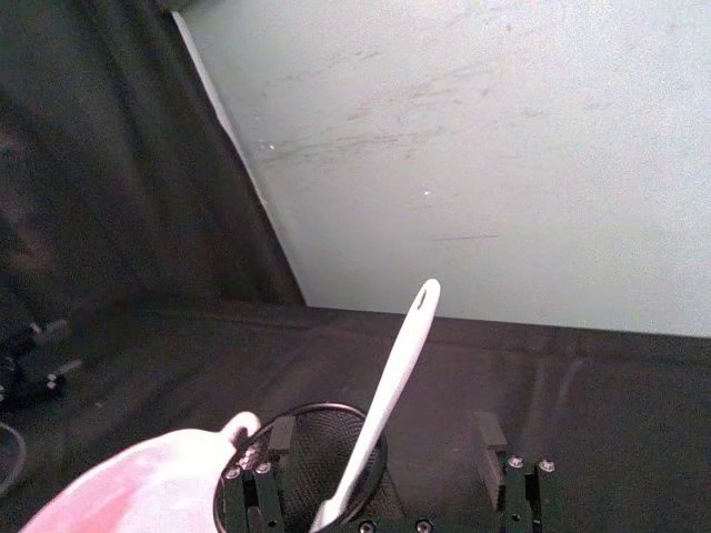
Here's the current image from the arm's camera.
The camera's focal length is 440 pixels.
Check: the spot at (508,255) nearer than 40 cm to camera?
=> No
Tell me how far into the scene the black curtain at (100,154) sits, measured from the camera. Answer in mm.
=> 847 mm
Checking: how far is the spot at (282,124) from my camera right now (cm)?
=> 86.6 cm
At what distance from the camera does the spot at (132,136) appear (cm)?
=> 86.9 cm
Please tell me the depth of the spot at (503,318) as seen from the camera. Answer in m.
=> 0.816 m
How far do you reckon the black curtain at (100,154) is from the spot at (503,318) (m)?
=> 0.836 m
